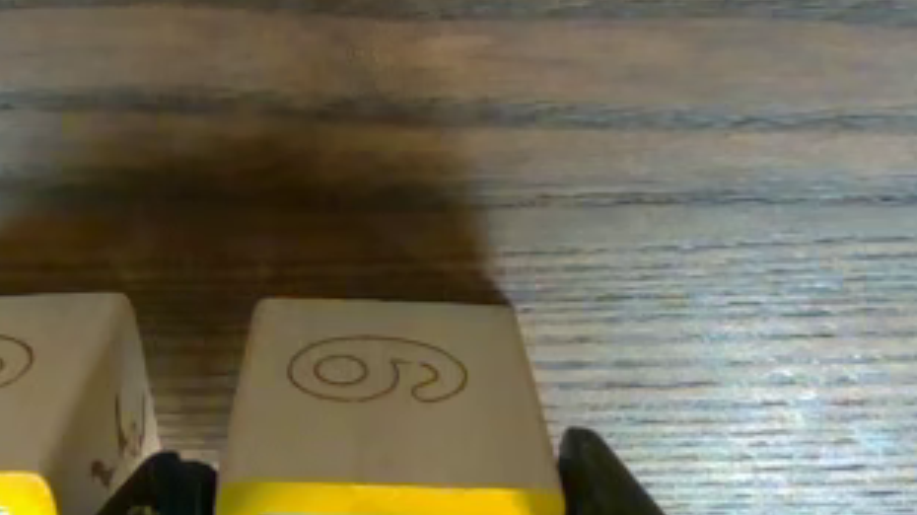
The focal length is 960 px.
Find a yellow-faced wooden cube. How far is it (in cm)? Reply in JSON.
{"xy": [388, 501], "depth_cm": 7.8}
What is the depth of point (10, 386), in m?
0.094
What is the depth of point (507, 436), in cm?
8.4
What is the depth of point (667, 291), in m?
0.109
